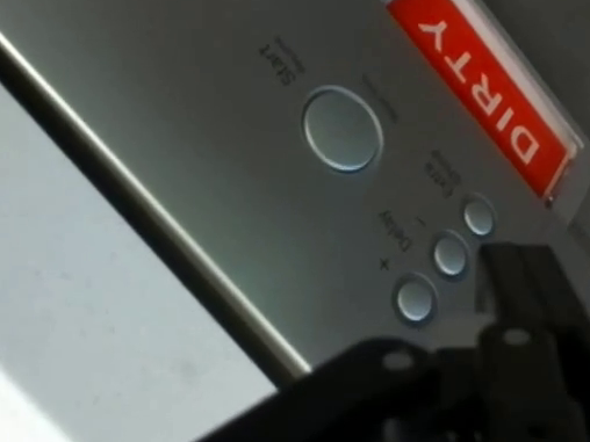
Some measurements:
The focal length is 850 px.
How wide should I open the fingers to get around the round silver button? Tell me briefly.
0.022 m
